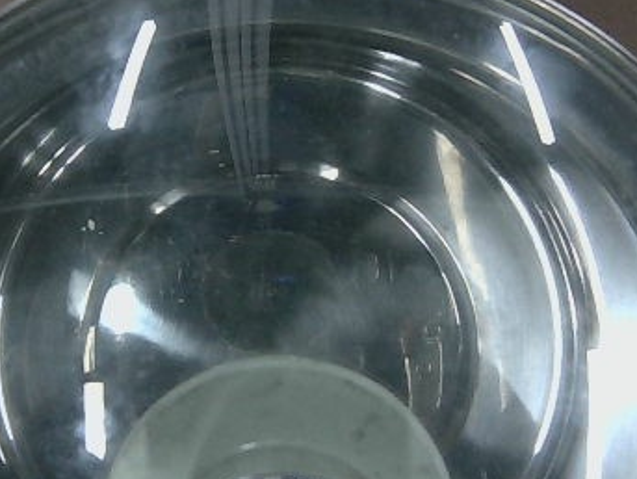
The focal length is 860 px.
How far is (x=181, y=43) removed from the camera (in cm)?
19.9

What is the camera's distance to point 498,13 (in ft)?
0.62

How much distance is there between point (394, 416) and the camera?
0.557ft

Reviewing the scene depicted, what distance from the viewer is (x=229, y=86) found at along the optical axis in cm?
20.7

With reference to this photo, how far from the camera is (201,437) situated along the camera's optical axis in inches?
6.42

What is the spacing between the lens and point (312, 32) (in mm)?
199

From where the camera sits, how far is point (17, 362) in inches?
8.83

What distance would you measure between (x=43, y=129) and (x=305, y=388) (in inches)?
3.57

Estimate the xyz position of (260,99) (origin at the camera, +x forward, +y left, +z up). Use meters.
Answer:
(0.210, 0.014, 0.034)

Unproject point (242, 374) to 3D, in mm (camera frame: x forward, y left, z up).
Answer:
(166, 15, -26)

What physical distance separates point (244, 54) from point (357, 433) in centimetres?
9.2

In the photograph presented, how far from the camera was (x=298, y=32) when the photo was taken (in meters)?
0.20

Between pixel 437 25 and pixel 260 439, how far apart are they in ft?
0.32

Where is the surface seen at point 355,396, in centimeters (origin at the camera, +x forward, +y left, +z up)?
(16.8, -0.7, -3.0)

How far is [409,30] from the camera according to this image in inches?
7.71
